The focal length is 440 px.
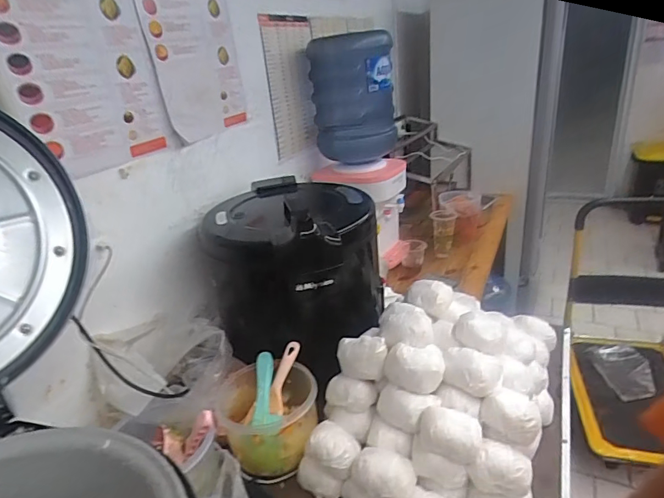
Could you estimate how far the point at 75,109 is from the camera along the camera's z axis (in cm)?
77.1

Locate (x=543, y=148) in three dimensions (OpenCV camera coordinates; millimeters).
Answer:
(1109, -529, 2307)

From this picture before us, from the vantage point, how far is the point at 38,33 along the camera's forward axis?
0.714 meters

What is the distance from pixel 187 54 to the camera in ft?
3.186

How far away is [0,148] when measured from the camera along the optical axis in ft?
1.714

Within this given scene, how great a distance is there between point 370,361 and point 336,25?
4.468 ft

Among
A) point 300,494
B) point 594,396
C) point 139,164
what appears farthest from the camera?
point 594,396

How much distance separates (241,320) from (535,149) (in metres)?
1.922

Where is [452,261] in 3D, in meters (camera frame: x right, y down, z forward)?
(0.422, 0.043, 1.541)

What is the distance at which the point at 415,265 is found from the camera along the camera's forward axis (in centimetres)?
148.4

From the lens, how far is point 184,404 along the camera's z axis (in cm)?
81.0

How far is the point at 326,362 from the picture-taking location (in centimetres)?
103.8

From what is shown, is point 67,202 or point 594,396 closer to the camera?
point 67,202

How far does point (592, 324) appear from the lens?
2500 mm

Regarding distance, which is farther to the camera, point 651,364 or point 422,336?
point 651,364

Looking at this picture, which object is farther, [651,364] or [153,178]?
[651,364]

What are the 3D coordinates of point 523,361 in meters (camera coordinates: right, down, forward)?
(0.345, 0.202, 0.791)

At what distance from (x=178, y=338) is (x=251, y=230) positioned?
1.026 feet

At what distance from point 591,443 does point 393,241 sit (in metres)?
1.033

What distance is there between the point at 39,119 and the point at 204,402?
574mm

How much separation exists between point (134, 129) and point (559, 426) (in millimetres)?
1003

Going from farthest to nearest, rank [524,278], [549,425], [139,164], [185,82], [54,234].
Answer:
[524,278] → [185,82] → [139,164] → [549,425] → [54,234]

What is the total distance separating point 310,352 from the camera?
1.027 metres
